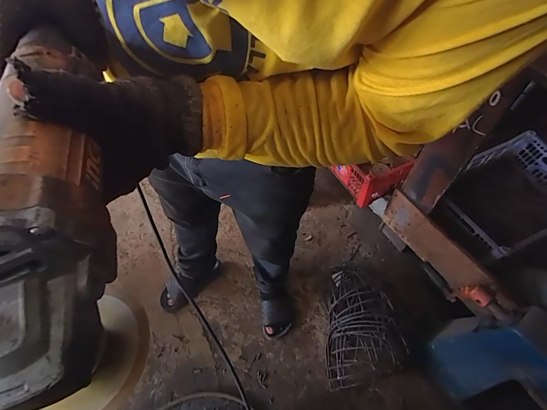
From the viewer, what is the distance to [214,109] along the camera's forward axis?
0.818 feet

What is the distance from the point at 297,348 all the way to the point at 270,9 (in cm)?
100.8

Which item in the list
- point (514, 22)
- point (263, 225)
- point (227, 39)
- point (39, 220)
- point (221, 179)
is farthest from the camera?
point (263, 225)

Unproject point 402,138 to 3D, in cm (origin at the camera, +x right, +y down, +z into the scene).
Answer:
(11.3, -5.8, 26.3)

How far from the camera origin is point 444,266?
0.924 meters

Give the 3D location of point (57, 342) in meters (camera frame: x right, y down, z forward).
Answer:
(-0.092, 0.059, 0.129)

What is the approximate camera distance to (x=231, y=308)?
3.507 feet

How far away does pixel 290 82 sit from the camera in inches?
10.77

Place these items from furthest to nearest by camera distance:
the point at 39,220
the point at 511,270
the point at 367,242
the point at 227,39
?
the point at 367,242, the point at 511,270, the point at 227,39, the point at 39,220

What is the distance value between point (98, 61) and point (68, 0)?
0.045 m

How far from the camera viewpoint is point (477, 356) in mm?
709

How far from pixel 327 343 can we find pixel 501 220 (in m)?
0.674

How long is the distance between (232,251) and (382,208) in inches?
23.99

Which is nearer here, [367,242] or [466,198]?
[466,198]

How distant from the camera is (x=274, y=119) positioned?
26.0 centimetres

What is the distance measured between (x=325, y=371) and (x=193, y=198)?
2.304 feet

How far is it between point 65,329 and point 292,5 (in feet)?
0.670

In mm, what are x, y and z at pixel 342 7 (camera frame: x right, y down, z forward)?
(39, -112, 171)

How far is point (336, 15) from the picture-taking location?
6.98 inches

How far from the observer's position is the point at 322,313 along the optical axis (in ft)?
3.415

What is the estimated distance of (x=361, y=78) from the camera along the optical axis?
0.845ft

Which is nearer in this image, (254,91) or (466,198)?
(254,91)

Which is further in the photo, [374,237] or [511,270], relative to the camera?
[374,237]
